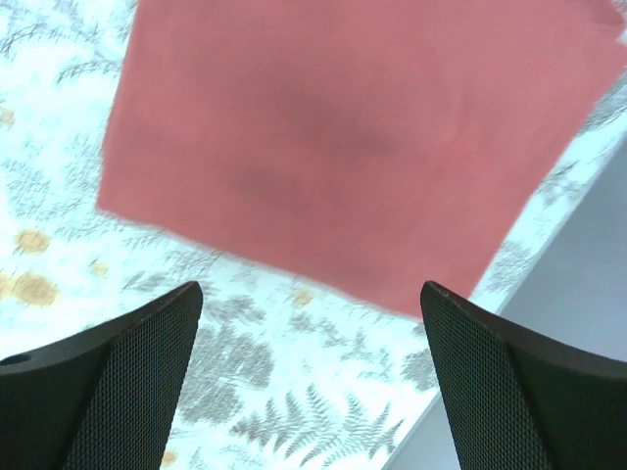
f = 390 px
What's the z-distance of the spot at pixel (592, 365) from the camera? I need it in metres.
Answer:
0.070
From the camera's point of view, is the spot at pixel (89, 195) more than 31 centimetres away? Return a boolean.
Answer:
false
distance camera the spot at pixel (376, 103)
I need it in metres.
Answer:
0.240
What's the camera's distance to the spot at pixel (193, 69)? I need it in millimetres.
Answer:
224
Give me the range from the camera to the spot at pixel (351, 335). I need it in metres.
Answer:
0.307
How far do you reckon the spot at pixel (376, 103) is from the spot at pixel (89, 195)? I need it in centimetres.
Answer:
19.3
